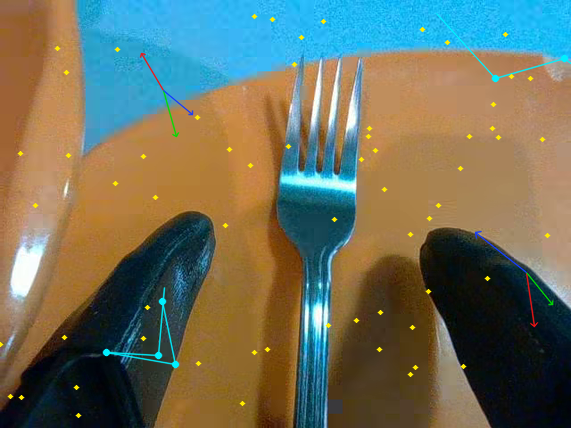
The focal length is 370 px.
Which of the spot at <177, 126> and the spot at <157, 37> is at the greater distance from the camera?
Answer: spot at <157, 37>
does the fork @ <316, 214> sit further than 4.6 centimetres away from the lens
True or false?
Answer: True
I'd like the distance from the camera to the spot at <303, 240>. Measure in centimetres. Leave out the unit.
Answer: 10.3
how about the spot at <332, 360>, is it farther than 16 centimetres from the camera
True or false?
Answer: False
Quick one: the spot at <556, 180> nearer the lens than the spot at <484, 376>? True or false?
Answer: False
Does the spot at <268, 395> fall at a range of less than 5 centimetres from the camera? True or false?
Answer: False
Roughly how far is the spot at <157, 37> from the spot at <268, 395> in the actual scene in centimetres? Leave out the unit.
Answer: 14.6
